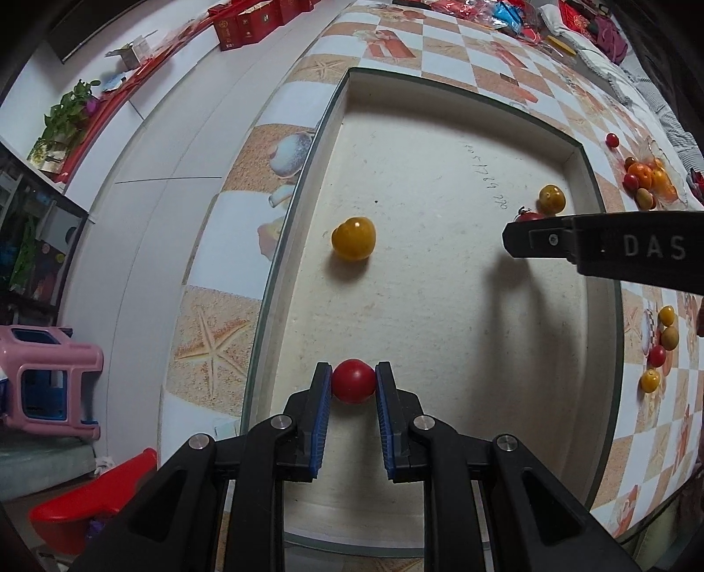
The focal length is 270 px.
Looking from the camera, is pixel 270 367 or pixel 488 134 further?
pixel 488 134

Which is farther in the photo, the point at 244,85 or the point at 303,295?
the point at 244,85

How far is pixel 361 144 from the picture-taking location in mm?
164

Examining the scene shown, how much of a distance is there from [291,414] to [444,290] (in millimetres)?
100

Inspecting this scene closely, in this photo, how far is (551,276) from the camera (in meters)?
0.146

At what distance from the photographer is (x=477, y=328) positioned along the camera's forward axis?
137mm

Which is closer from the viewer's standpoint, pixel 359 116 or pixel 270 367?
pixel 270 367

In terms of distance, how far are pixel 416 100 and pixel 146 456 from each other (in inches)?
40.00

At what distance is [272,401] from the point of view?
0.128 meters

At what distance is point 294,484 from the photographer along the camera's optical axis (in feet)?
0.387

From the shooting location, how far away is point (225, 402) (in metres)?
0.125

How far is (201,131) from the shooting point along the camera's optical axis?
0.869 meters

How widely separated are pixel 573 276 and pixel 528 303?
0.055 m

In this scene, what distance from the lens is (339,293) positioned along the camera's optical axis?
0.140m

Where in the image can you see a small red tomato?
(528,216)

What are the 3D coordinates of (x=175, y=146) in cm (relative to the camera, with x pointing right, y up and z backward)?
(-78.6, 67.6, -85.5)

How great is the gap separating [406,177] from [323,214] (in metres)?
0.058

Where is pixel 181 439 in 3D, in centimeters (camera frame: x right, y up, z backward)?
(-10.1, -8.1, -11.9)
